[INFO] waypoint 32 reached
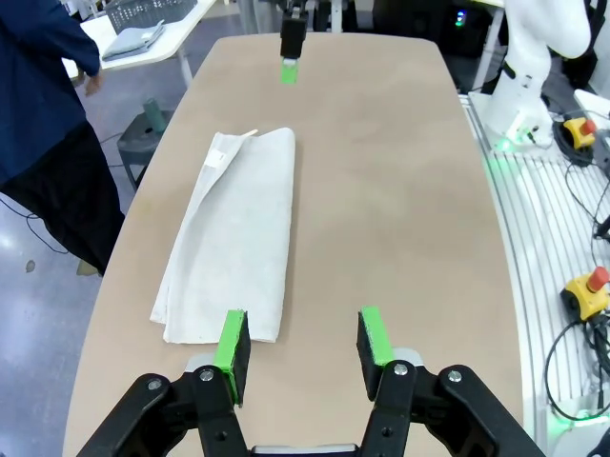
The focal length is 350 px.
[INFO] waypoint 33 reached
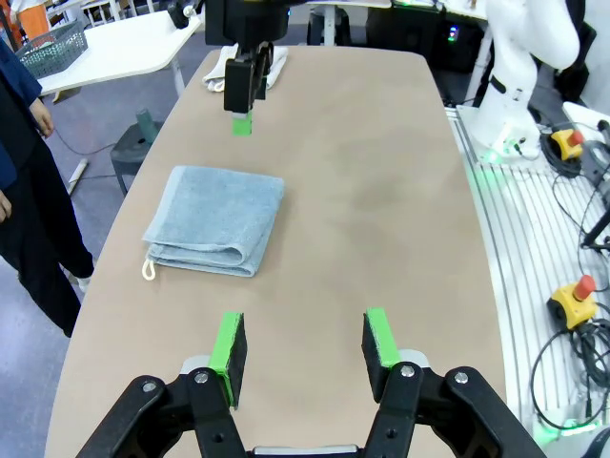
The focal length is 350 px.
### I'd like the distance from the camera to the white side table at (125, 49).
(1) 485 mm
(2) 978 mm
(2) 978 mm

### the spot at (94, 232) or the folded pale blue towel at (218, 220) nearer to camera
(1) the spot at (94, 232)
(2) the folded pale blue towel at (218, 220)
(2) the folded pale blue towel at (218, 220)

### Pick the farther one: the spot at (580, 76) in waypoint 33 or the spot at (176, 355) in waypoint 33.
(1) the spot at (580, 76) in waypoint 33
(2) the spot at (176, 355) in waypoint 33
(1) the spot at (580, 76) in waypoint 33

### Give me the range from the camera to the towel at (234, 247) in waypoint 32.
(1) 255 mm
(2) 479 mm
(2) 479 mm

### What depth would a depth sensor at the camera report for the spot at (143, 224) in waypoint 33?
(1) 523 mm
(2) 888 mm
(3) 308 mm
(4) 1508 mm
(1) 523 mm

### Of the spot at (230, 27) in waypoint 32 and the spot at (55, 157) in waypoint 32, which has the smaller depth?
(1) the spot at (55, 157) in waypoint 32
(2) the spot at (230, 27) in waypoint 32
(1) the spot at (55, 157) in waypoint 32

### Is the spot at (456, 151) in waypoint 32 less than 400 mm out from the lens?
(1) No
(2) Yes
(1) No

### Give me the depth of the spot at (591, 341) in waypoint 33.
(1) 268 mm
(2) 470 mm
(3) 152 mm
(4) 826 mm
(2) 470 mm

